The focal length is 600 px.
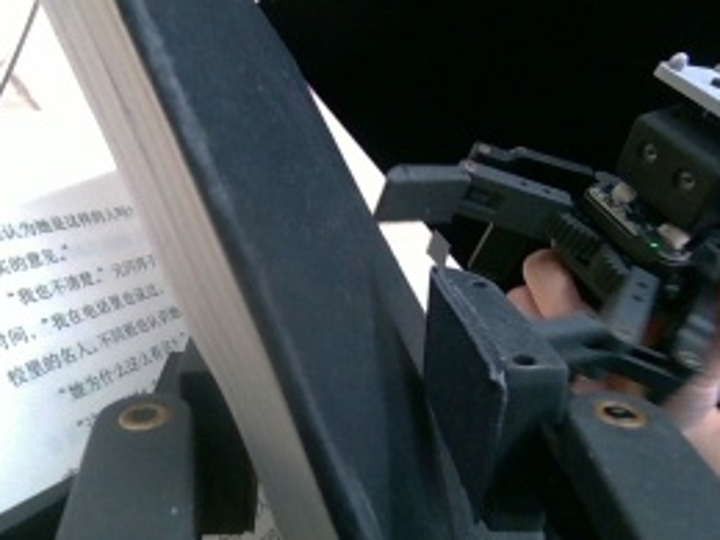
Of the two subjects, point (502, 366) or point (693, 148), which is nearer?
point (502, 366)

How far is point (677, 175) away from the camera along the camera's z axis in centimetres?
23.2

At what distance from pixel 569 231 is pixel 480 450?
0.193 m

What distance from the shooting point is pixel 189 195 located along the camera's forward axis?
67mm

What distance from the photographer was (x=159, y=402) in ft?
0.229

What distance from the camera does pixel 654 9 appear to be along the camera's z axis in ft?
3.598

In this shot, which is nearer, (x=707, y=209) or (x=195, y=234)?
(x=195, y=234)

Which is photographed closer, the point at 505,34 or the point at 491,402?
the point at 491,402

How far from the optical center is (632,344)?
0.678 feet

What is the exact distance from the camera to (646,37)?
1119mm

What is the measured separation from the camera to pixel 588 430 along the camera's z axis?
7.0cm

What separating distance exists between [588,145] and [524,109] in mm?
141

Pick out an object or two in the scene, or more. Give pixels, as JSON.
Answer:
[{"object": "printed pages", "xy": [48, 308]}, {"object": "cover", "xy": [286, 292]}]

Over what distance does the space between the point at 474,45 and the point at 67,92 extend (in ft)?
3.388

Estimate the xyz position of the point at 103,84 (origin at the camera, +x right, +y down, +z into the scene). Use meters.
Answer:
(-0.030, -0.022, 0.068)

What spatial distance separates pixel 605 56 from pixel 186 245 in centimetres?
123.4

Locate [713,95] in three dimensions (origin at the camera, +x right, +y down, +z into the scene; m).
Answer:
(0.119, -0.059, 0.219)

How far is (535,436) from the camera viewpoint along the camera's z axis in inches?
2.99
